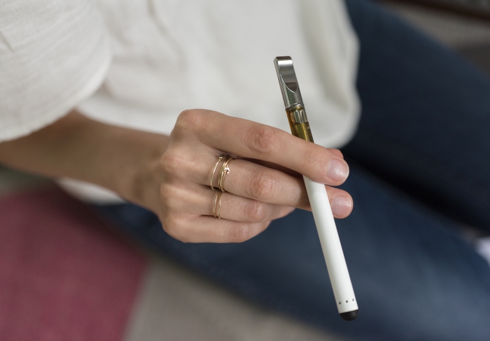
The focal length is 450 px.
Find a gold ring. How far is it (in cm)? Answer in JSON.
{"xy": [224, 172], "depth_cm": 22.6}
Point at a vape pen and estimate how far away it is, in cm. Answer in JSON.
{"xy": [316, 194], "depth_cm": 21.8}
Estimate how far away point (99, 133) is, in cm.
30.2
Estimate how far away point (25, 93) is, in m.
0.26
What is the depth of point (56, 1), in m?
0.24
